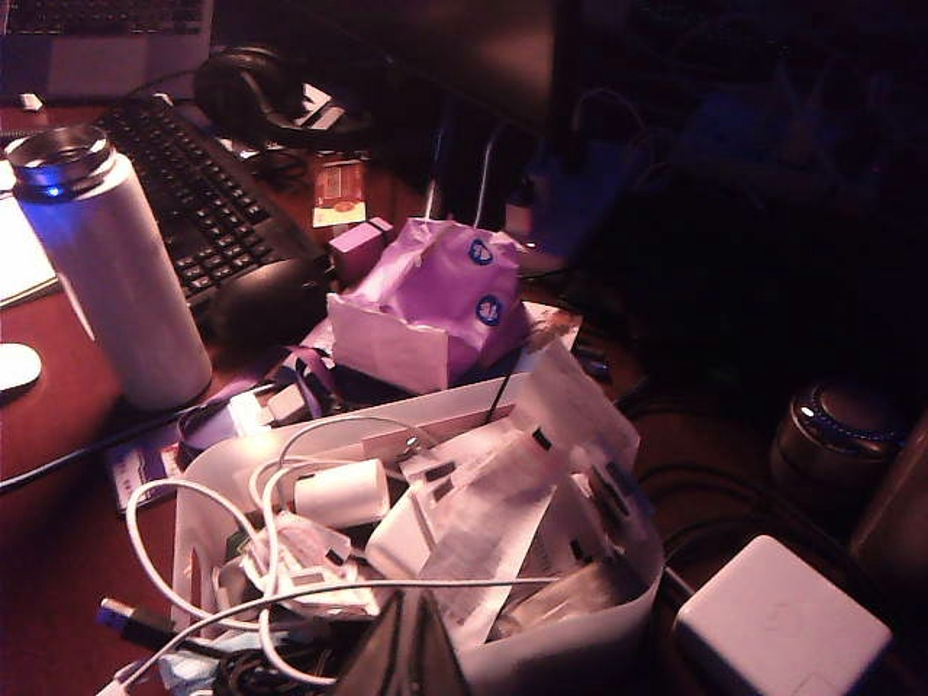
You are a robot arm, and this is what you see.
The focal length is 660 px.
### What distance is the power adapter @ (769, 627) from the camera at?
[A] 53.9 centimetres [B] 33.6 centimetres [C] 86.5 centimetres [D] 21.0 centimetres
[B]

### The power adapter @ (769, 627) sideways from the fingers: how far?
[A] 15.6 centimetres left [B] 15.6 centimetres right
[B]

